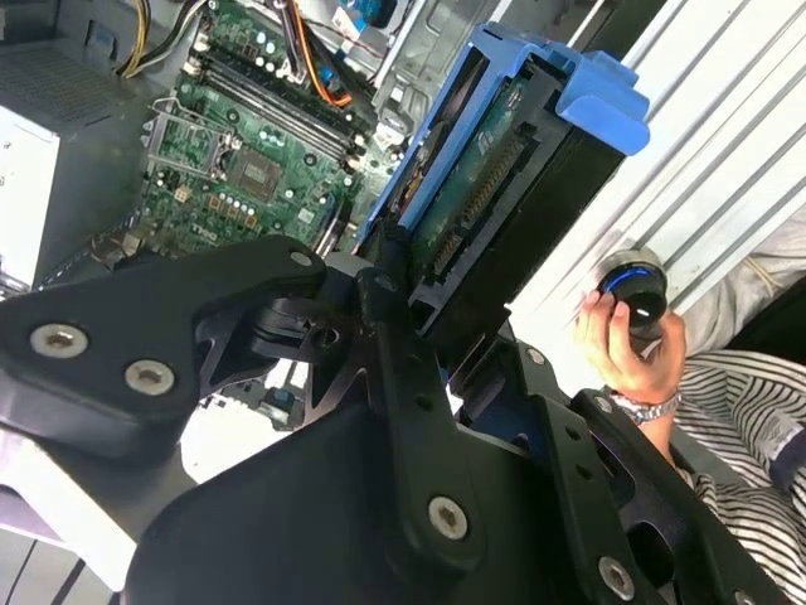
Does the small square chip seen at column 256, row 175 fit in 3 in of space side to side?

Yes.

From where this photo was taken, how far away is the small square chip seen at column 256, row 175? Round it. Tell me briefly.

Estimated at 18 in.

